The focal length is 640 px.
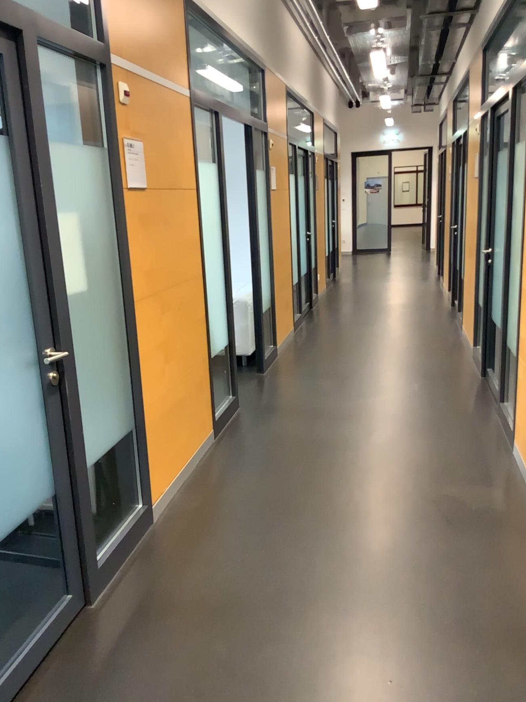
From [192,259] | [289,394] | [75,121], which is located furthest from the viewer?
[289,394]

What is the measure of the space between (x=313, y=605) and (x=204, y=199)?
2662mm

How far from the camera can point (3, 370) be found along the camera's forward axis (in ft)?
6.52

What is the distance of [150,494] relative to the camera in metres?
3.12

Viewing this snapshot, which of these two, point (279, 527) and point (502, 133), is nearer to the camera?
point (279, 527)

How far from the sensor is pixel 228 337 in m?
4.58

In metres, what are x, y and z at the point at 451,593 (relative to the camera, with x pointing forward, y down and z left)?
(2.44, 0.92, -0.72)

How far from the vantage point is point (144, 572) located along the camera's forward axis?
8.78 ft

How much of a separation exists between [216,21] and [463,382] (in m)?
3.14

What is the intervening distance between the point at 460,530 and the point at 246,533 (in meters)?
0.96

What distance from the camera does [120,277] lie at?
278cm

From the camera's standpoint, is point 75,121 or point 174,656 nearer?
point 174,656

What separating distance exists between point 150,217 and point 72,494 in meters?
1.38

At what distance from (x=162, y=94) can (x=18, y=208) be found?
4.75 feet

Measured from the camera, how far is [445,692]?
1978 mm

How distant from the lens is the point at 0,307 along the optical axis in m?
1.96

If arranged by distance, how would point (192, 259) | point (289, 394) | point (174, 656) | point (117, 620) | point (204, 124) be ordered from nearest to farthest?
point (174, 656) < point (117, 620) < point (192, 259) < point (204, 124) < point (289, 394)

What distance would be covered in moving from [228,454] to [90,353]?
1544mm

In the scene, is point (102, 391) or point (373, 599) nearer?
point (373, 599)

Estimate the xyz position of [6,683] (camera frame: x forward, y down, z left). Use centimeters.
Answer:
(203, 105, 81)

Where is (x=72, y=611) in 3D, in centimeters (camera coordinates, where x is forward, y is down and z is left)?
(239, 97, 71)

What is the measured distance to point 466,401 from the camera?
14.9 ft

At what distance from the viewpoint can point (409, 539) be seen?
283cm
